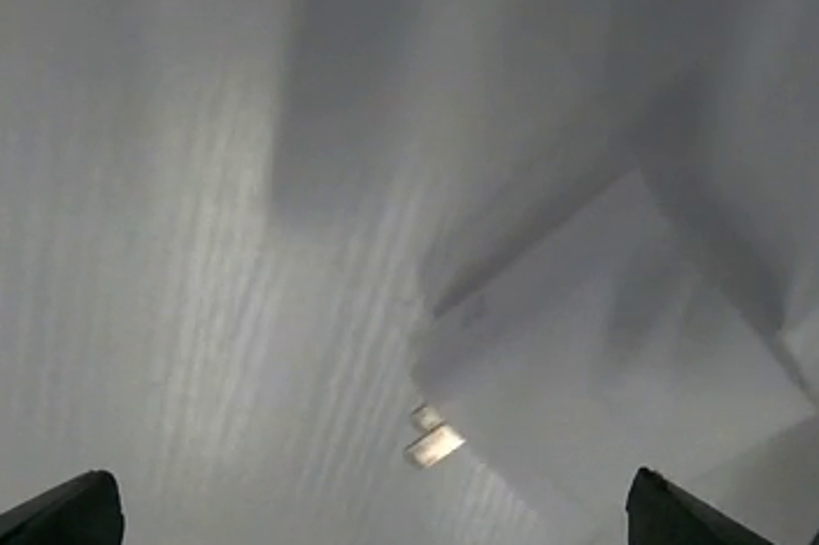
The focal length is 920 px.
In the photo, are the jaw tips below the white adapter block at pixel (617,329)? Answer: Yes.
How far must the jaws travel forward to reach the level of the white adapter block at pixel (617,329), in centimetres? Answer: That'd be 3.9 centimetres.
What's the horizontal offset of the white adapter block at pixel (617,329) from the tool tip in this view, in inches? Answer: It comes to 1.8 inches right.
